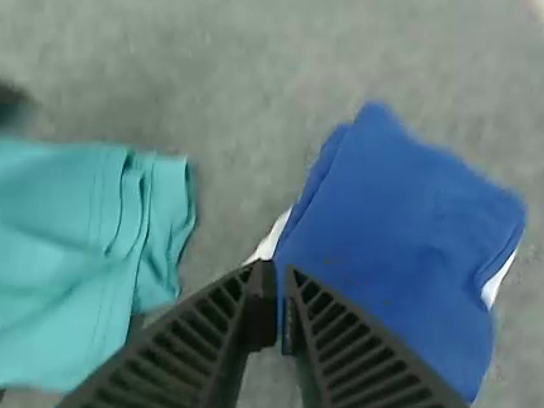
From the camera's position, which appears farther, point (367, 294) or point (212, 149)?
point (212, 149)

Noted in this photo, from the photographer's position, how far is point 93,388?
9.2 centimetres

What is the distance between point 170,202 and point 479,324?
0.664 feet

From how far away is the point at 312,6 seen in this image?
1.630 ft

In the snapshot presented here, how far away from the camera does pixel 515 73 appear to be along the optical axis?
20.17 inches

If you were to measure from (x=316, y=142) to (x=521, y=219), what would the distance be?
157mm

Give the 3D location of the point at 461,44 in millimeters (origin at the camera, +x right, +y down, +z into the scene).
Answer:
(177, -149, 516)

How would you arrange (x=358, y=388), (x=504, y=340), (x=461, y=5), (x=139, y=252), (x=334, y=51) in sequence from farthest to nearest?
1. (x=461, y=5)
2. (x=334, y=51)
3. (x=504, y=340)
4. (x=139, y=252)
5. (x=358, y=388)

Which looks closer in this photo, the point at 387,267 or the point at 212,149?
the point at 387,267

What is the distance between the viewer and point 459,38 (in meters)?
0.519

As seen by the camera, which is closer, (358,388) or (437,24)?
(358,388)

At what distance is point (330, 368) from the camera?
10.0 cm

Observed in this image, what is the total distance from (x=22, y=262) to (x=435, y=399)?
0.294 metres

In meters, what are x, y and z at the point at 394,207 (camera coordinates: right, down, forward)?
(0.082, 0.002, 0.376)

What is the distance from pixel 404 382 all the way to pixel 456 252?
29.5 cm

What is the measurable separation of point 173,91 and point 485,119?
0.263 metres

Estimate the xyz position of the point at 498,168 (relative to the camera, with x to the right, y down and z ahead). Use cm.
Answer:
(18.6, -2.9, 45.6)

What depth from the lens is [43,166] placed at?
35.2cm

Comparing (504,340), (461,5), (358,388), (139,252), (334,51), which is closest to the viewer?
(358,388)

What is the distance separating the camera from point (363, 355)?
100 millimetres

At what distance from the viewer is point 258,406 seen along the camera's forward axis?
0.337 m

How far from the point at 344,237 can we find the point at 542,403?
6.90 inches

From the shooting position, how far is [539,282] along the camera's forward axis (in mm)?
414
